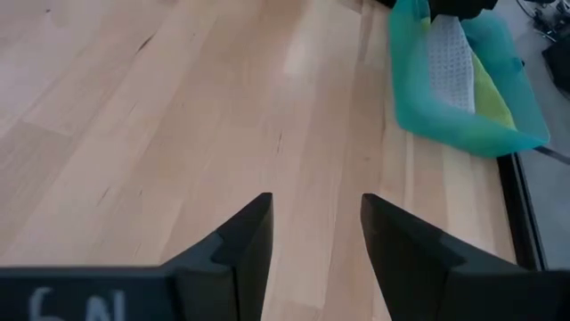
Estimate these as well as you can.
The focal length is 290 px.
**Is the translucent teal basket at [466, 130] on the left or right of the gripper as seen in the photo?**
Confirmed: right.

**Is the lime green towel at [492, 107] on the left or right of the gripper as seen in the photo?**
Confirmed: right.

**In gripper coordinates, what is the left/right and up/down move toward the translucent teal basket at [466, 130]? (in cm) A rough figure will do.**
You'd move 22 cm to the right and 4 cm down.

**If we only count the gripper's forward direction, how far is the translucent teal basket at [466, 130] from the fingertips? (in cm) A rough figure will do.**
It's 26 cm.

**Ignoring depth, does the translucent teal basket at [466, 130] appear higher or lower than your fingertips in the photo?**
The translucent teal basket at [466, 130] is higher in the photo.

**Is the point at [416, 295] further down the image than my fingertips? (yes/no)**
Yes.

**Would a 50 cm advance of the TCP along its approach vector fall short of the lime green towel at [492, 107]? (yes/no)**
no

